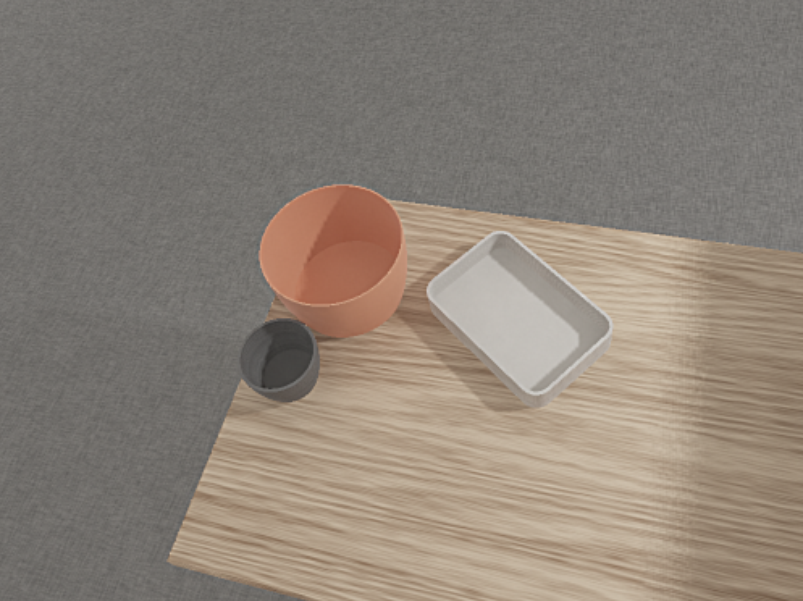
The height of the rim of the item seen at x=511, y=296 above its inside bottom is 40 millimeters.
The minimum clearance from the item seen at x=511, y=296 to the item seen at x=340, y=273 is 34 millimeters.
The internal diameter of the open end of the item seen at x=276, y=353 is 102 millimeters.
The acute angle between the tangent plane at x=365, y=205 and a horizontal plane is 86°.
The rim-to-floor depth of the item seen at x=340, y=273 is 121 millimeters.
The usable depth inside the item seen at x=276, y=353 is 65 millimeters.
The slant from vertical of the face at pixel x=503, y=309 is 90°.
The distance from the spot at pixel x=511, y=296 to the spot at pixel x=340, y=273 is 268 millimeters.
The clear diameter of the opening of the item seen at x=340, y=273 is 201 millimeters.
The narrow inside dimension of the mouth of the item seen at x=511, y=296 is 151 millimeters.
